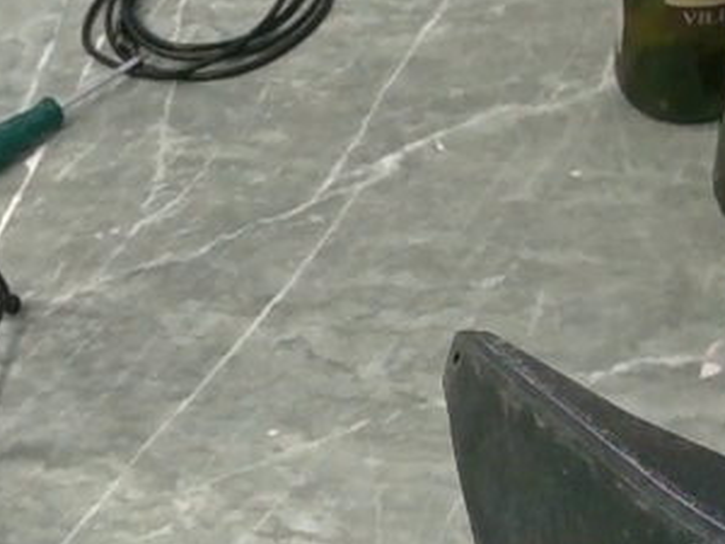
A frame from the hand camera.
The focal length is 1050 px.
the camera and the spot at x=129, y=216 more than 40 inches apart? no
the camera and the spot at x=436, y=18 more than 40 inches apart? no
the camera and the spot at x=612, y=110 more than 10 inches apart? yes
